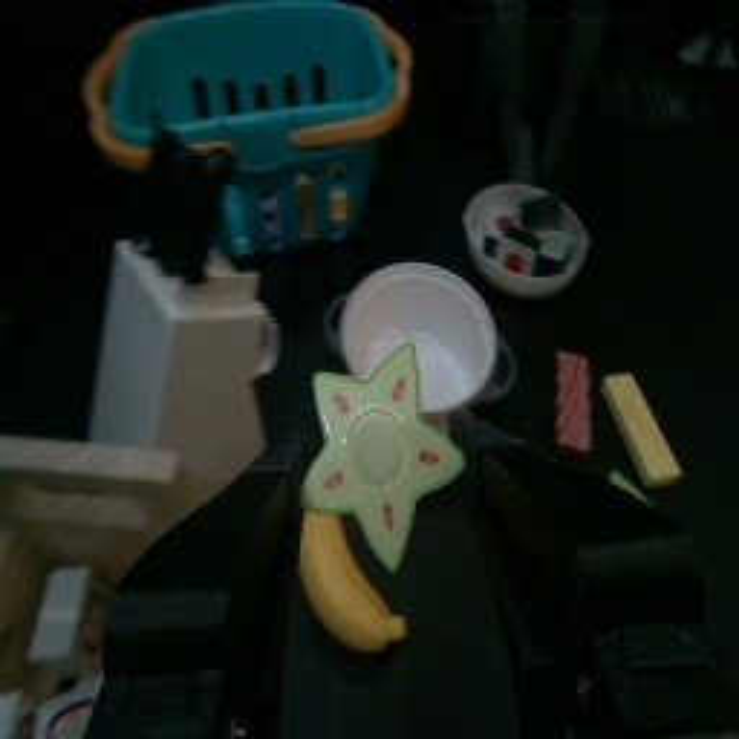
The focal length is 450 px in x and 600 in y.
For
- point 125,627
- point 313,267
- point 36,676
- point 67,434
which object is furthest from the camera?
point 313,267

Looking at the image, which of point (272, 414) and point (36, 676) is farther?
point (272, 414)

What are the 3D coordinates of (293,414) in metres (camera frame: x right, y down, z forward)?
(-0.072, 0.029, 0.418)

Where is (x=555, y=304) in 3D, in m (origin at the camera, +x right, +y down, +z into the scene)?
(0.197, -0.055, 0.481)

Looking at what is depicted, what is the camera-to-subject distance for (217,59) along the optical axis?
55.5 centimetres

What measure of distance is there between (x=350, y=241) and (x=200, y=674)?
0.498 metres

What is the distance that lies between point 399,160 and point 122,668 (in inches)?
24.28

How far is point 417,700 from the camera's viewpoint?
30.1cm

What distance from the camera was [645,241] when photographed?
1.754 feet

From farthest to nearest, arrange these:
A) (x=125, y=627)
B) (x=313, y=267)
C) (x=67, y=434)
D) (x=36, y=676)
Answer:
(x=313, y=267), (x=67, y=434), (x=36, y=676), (x=125, y=627)

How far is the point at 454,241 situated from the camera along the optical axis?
0.541m

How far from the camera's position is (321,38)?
1.840ft

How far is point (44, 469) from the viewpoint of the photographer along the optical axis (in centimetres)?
26.0

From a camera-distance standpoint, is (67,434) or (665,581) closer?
(665,581)

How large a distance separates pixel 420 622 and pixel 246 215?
14.09 inches

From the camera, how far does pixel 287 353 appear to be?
456mm

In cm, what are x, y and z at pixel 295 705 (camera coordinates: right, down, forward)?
(-5.0, 16.5, 29.7)

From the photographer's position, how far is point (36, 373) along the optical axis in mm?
450

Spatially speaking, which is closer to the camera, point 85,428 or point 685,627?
point 685,627

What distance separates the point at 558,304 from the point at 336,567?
1.056ft

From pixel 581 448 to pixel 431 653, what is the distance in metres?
0.182

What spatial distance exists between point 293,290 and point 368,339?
11.8 centimetres

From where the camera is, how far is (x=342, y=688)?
11.95 inches
